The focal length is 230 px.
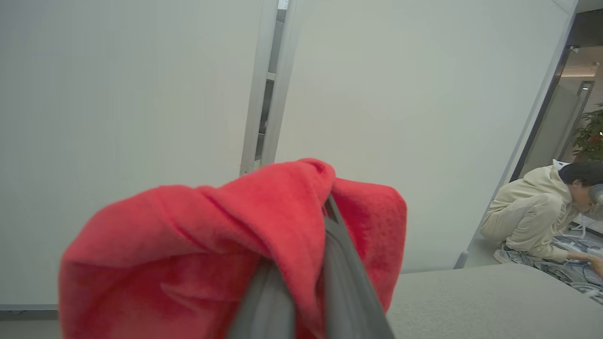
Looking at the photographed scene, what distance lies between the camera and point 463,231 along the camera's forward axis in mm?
964

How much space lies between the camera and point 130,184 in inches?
21.32

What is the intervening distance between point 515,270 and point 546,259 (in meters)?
0.97

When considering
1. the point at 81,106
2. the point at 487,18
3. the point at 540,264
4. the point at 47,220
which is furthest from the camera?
the point at 540,264

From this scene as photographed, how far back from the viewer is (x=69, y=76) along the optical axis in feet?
1.43

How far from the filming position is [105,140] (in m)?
0.50

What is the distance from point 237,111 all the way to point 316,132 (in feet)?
0.70

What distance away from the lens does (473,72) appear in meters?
0.70

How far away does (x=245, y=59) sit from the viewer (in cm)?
52.5

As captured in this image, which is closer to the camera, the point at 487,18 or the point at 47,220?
the point at 47,220

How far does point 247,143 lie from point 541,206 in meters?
1.52

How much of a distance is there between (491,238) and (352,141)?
1.35 m

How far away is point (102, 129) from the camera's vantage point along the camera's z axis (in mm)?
487

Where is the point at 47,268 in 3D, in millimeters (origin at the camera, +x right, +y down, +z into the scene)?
(-634, 249, 543)

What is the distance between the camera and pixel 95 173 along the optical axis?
0.51 metres

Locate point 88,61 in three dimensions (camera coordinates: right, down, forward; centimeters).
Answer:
(-42.0, -21.2, 43.9)
